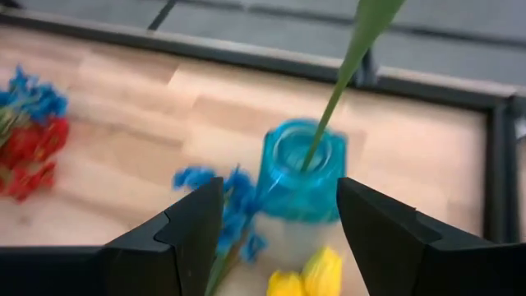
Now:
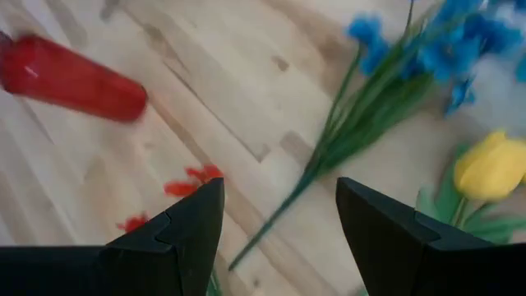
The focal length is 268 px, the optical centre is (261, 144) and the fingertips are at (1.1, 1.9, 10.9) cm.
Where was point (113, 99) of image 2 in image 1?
out of view
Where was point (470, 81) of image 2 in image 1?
[253, 234]
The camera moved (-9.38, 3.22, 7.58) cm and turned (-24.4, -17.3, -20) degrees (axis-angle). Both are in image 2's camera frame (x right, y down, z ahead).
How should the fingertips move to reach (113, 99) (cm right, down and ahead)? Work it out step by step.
Same point in image 1: out of view, so can't triangulate
Depth ≈ 25.7 cm
Right of the camera = (x - centre x) × depth / focal length = (113 - 261) × 25.7 / 268 = -14.2 cm
Down from the camera = (y - centre y) × depth / focal length = (99 - 144) × 25.7 / 268 = -4.3 cm
Offset = (right, down, depth) - fingertips = (-14.2, -4.3, 25.7) - (1.1, 1.9, 10.9) = (-15.3, -6.2, 14.8) cm
Between the fingers? no
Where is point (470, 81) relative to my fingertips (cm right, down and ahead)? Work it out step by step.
Same point in image 1: (253, 234)
Lens distortion: small
Corrected for the turn = (253, 234) rotated by (24.4, 17.3, 20) degrees = (323, 125)
Parallax in x = 323 - 470 = -147 px
Pixels from centre = 323 - 261 = 62 px
Depth = (focal length × move right - pixels from centre × move ahead) / parallax = (268 × (-9.38) - 62 × 7.58) / (-147) = (-2513.84 - 469.96) / (-147) = -2983.8 / (-147) = 20.3 cm
Right of the camera ≈ 16.1 cm
Down from the camera ≈ -4.8 cm
Offset = (right, down, depth) - fingertips = (16.1, -4.8, 20.3) - (1.1, 1.9, 10.9) = (15.0, -6.7, 9.4) cm
Between the fingers? no
